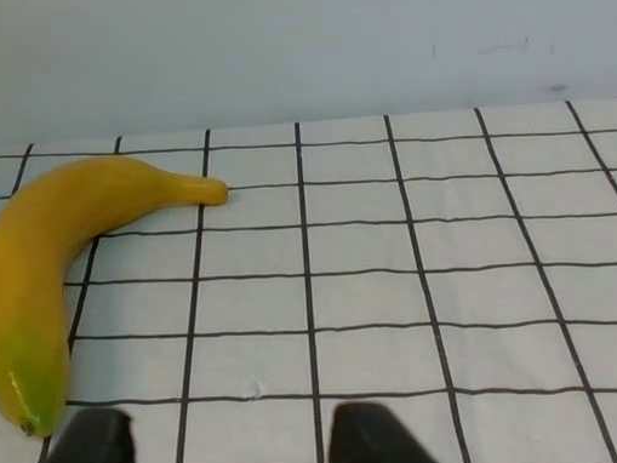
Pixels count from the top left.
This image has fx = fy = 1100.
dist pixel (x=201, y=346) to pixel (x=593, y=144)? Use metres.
0.219 m
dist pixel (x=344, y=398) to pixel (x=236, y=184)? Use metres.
0.158 m
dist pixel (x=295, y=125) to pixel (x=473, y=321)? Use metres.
0.183 m
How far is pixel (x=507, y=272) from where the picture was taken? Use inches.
16.8 in
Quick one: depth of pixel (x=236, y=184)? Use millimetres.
499 mm
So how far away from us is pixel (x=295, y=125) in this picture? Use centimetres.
55.0 cm
